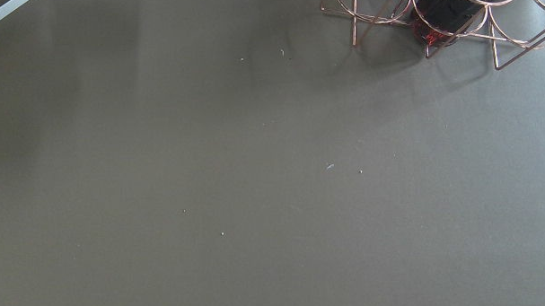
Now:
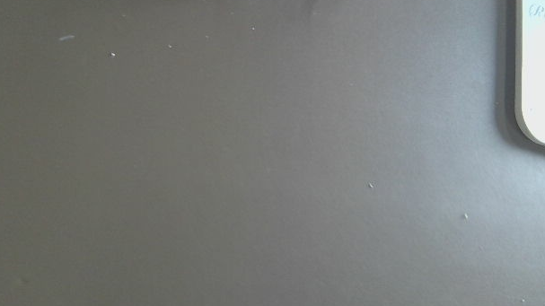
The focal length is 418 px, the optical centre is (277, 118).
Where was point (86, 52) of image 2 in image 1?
[344, 174]
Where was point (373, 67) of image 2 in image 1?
out of view
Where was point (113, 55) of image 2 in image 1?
[361, 171]
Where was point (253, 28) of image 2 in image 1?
[446, 125]
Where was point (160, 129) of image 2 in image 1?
[405, 219]
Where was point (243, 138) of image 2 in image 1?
[463, 214]
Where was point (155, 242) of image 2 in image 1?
[425, 305]
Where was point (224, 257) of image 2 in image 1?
out of view
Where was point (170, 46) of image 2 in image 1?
[394, 155]
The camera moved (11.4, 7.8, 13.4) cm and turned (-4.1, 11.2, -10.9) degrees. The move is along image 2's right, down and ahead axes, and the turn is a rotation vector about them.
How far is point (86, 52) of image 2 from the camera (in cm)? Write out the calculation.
Match in image 1: (344, 174)
Lens distortion: small
With the camera's turn undone = (344, 174) rotated by (4.1, -11.2, 10.9) degrees = (253, 147)
Shift in x = 253 - 86 = 167 px
Pixels from centre = 253 - 277 = -24 px
Depth = (focal length * move right - pixels from centre * move ahead) / shift = (418 * 11.4 - (-24) * 13.4) / 167 = (4765.2 - (-321.6)) / 167 = 5086.8 / 167 = 30.5 cm
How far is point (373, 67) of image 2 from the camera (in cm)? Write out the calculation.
Match in image 1: out of view, so can't triangulate
Depth: about 40.3 cm
